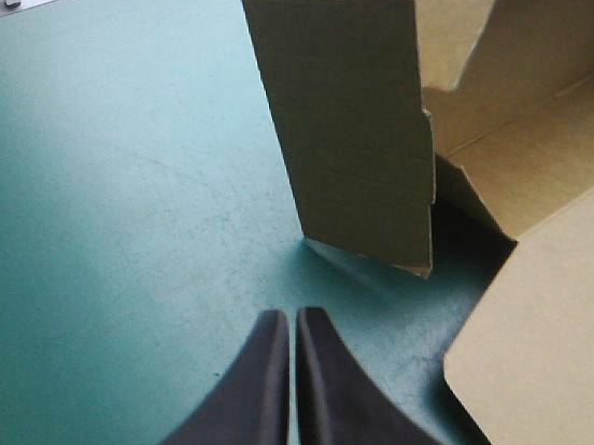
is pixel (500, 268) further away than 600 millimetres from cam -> no
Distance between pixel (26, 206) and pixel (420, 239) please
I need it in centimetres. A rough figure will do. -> 30 centimetres
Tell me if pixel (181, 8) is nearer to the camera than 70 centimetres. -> yes
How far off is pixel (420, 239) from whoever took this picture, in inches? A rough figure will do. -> 13 inches
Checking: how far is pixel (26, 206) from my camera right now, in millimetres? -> 412 millimetres
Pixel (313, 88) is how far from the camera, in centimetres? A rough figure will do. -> 28 centimetres
